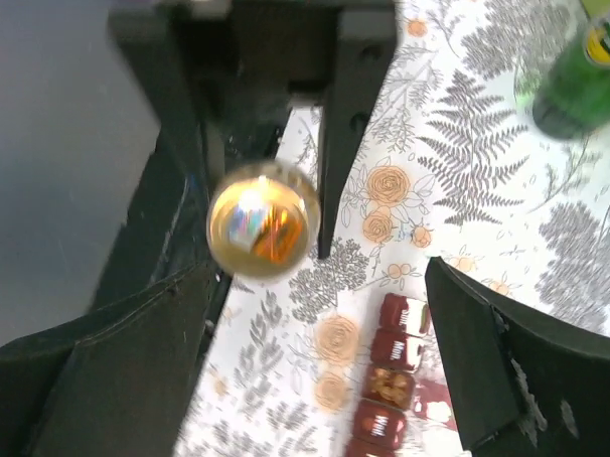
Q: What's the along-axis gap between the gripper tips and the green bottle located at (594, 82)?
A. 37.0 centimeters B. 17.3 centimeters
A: B
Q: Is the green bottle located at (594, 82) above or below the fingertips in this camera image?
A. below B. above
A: B
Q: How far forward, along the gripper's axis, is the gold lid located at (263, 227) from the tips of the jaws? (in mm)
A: 10 millimeters.
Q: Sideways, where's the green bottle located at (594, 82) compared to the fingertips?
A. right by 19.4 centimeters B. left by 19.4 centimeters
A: A
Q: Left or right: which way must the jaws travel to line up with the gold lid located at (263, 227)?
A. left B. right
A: A
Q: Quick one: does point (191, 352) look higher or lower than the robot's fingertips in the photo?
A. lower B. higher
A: A
